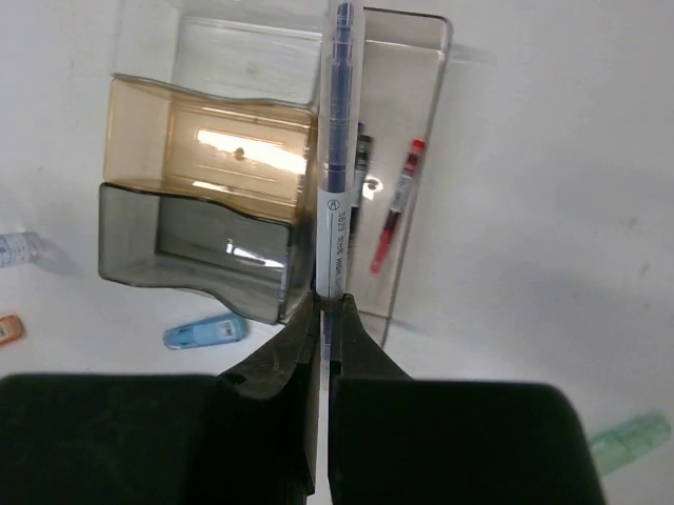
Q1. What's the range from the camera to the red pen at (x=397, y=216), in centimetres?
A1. 33.5 cm

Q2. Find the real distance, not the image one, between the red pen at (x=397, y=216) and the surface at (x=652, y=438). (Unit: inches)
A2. 10.5 in

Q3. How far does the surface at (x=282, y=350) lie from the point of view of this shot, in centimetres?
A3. 9.1 cm

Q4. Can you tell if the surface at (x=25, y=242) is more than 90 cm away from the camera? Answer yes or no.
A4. no

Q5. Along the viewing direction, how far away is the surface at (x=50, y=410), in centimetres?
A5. 3.2 cm

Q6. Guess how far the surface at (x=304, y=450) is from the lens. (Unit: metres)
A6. 0.067 m

